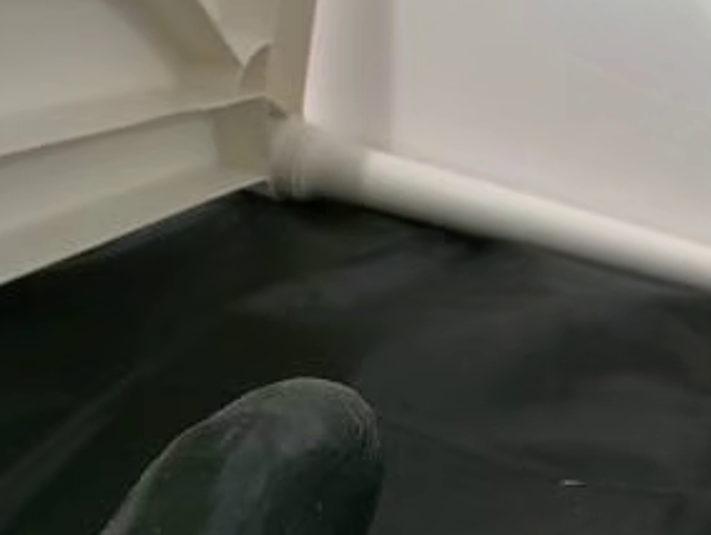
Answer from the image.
Question: How far is the point at x=352, y=214 from where the picture was taken? Tell me briefly.
Answer: The point at x=352, y=214 sits 62.6 centimetres from the camera.

Question: How far is the point at x=347, y=287 from where the picture was taken? Tell me briefly.
Answer: The point at x=347, y=287 sits 47.6 centimetres from the camera.

Question: How far is the point at x=659, y=56 from where the picture was taken? Tell me briefly.
Answer: The point at x=659, y=56 sits 59.0 centimetres from the camera.

